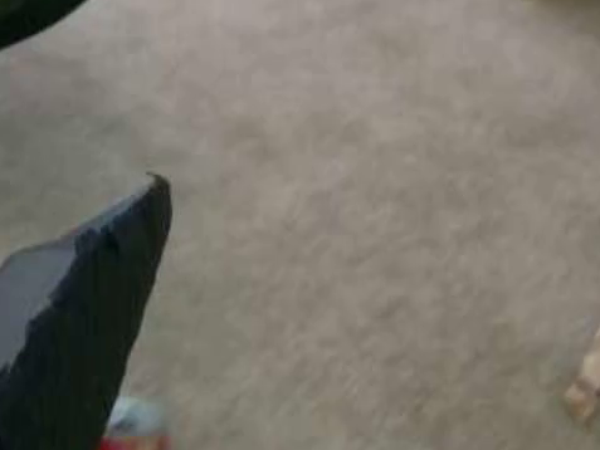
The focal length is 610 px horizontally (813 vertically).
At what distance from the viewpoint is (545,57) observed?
2.536 feet

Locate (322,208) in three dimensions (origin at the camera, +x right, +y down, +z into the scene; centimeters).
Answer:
(2.0, -1.0, 49.5)

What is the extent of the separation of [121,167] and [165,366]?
0.170 metres

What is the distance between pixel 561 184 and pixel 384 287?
0.762ft

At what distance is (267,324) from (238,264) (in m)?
0.051

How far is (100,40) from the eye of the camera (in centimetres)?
64.6

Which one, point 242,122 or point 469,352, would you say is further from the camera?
point 242,122

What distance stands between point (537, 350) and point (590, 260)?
0.113 m

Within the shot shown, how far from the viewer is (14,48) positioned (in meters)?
0.615

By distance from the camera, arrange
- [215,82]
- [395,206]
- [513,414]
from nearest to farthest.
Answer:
[513,414]
[395,206]
[215,82]

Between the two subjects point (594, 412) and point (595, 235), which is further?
point (595, 235)

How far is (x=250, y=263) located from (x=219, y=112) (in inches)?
6.67

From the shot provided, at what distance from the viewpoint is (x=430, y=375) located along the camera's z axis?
0.390m

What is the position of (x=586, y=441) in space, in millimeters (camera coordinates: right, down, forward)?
(179, 102, 365)

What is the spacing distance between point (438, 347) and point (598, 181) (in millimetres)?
276

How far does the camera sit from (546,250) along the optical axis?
490 mm

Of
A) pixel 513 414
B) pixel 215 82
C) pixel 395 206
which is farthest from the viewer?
pixel 215 82

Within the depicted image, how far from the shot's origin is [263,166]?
0.527 metres

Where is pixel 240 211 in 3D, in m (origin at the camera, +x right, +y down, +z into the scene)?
(-0.043, -0.008, 0.482)

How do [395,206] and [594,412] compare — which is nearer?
[594,412]

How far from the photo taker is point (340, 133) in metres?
0.577

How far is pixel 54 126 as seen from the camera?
0.532 metres

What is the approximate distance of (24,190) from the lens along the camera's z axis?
1.551 ft
